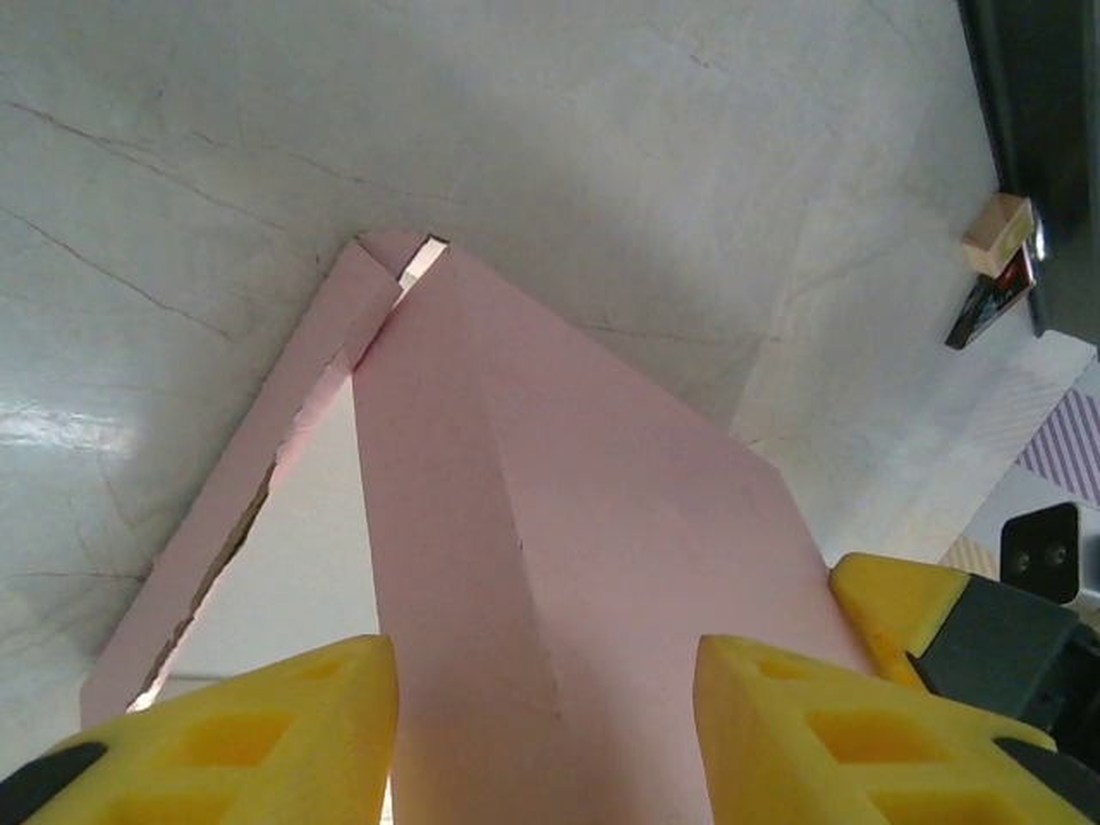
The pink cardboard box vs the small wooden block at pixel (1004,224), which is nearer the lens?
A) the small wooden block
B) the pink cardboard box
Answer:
B)
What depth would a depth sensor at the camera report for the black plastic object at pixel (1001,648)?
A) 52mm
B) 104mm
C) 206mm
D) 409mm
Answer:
C)
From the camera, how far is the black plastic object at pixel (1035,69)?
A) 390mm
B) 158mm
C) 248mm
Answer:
C)
